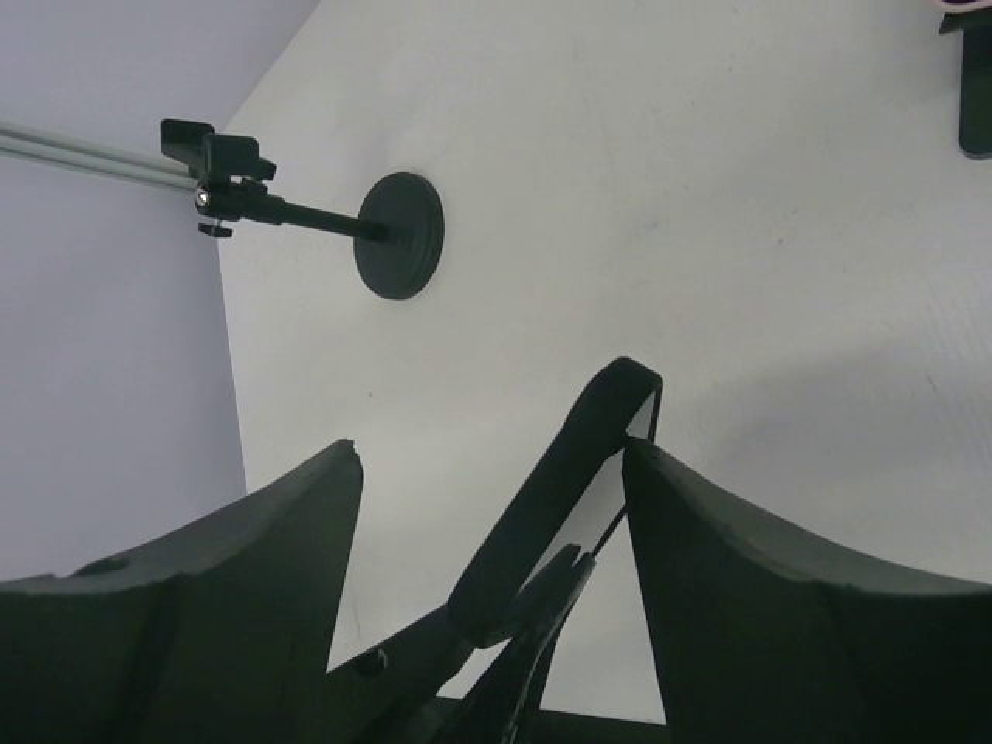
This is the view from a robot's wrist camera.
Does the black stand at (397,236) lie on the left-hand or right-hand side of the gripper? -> Left.
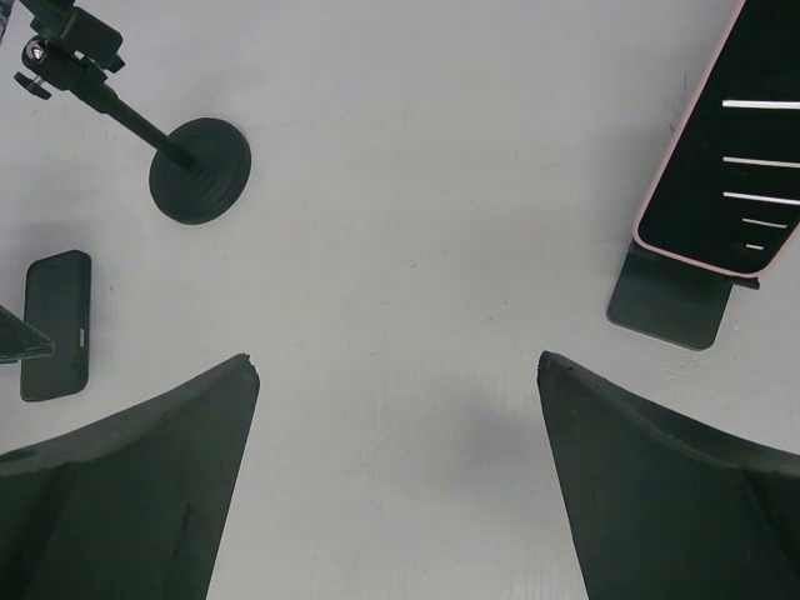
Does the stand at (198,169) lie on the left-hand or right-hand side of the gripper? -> Left.
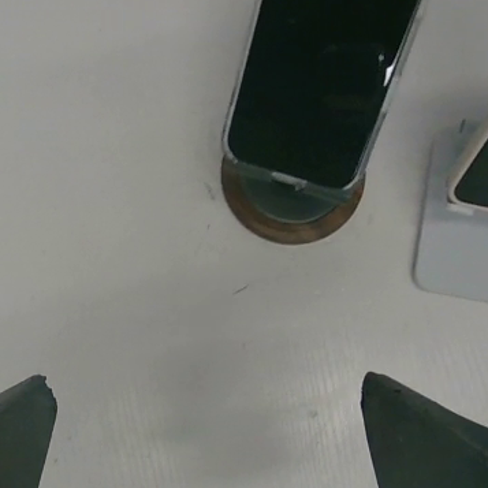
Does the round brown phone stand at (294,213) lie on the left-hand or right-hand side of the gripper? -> Right.
